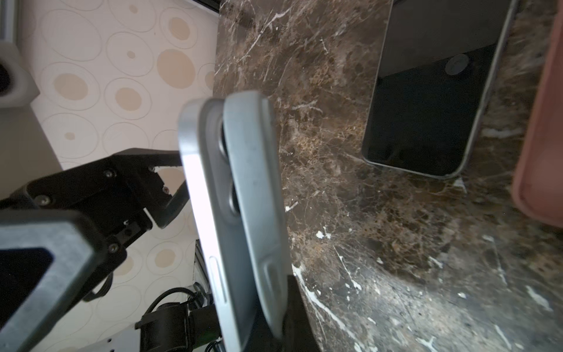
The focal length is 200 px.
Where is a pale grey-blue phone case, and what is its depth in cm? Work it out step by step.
Location: (258, 188)
Endpoints: (241, 217), (284, 212)
Span in the image = sqrt((284 - 241)^2 + (217 - 212)^2) = 43 px
True span: about 1.3 cm
Distance = focal length * true span / span in the image = 200 * 1.3 / 43 = 6.0 cm
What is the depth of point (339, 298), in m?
0.192
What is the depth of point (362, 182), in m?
0.178
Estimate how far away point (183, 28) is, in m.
0.602
